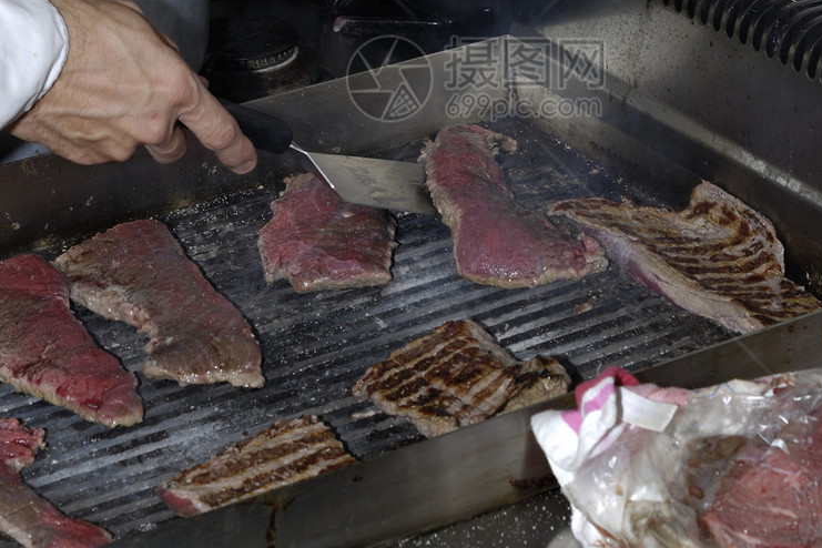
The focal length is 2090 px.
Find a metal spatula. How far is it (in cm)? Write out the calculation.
Pixel: (342, 165)
Edge pixels: (222, 103), (433, 205)
Span in the image = sqrt((433 - 222)^2 + (205 - 103)^2) = 234 px
Physical span ≈ 17.3 cm
Distance from the camera = focal length * physical span / span in the image = 2090 * 17.3 / 234 = 154.5 cm
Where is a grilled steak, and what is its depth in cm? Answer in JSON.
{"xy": [700, 255], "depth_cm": 145.4}
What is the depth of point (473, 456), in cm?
120.9
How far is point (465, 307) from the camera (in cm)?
144.6
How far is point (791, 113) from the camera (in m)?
1.429
